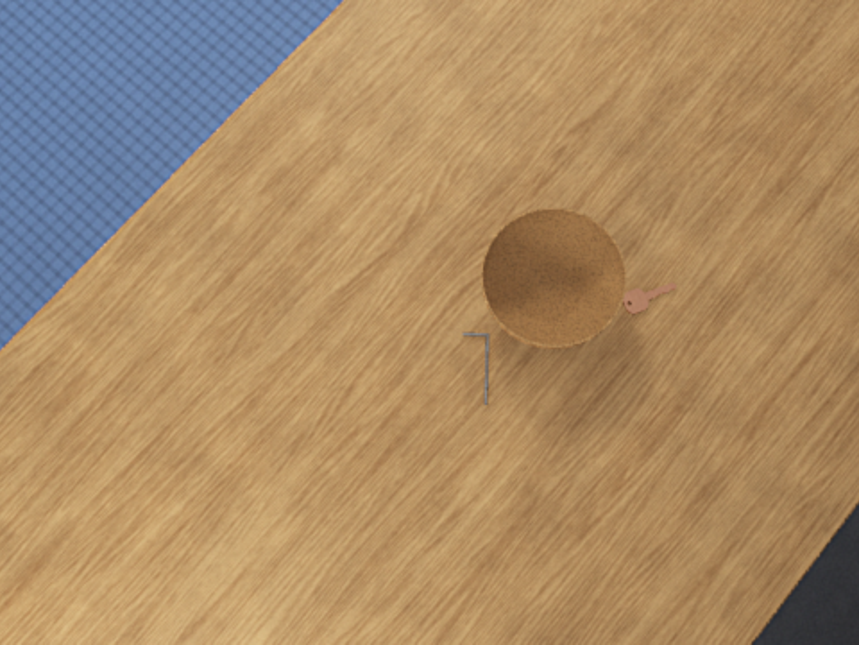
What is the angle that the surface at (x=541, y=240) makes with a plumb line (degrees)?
47
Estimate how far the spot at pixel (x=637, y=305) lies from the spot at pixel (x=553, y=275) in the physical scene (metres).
0.08
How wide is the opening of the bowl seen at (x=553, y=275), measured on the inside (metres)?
0.13
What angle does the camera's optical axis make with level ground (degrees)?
76
